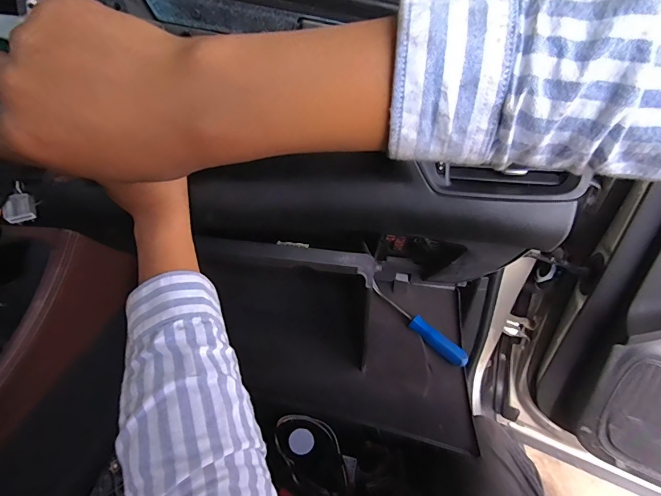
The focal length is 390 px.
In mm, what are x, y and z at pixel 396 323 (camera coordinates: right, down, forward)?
(107, 122, 632)

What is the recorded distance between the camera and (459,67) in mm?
148

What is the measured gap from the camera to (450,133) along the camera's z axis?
16.4cm

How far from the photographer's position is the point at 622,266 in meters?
0.573

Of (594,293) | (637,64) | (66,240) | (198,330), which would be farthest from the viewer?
(594,293)

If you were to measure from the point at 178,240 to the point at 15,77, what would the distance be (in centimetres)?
18.1

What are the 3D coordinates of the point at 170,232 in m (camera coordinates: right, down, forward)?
(-0.137, -0.013, 0.332)

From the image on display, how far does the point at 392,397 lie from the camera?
571 mm

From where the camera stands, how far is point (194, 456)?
0.772 feet

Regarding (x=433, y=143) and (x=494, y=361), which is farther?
(x=494, y=361)

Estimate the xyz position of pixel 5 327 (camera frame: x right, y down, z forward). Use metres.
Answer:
(-0.363, 0.089, 0.435)

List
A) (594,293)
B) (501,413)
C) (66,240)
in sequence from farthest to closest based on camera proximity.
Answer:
(501,413) → (594,293) → (66,240)

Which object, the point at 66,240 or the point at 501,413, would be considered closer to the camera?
the point at 66,240

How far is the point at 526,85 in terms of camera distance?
0.476ft

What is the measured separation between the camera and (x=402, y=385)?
0.576 metres

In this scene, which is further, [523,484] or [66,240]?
[523,484]

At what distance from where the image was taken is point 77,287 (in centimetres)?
62.6

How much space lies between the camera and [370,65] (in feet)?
0.512

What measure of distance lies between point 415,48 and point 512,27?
35 mm

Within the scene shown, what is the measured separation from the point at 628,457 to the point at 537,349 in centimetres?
21.6

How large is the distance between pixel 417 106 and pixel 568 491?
135.1 cm

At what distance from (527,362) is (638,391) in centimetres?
23.3

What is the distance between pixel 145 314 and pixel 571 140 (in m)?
0.288
